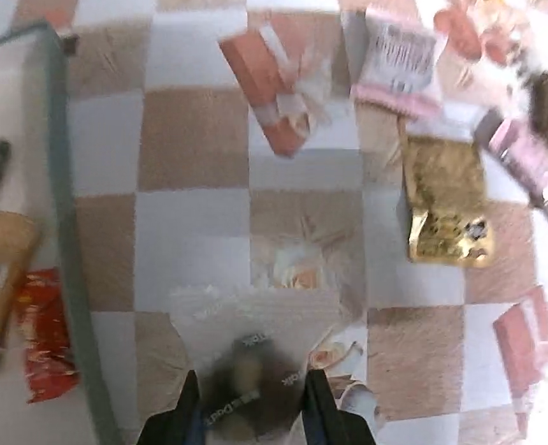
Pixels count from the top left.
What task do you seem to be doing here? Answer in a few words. Picking up small packets
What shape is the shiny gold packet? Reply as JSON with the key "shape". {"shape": "rectangle"}
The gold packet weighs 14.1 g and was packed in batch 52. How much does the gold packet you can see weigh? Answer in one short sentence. The gold packet weighs 14.1 g.
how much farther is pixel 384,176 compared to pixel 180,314 125 millimeters.
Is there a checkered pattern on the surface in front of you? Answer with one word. Yes
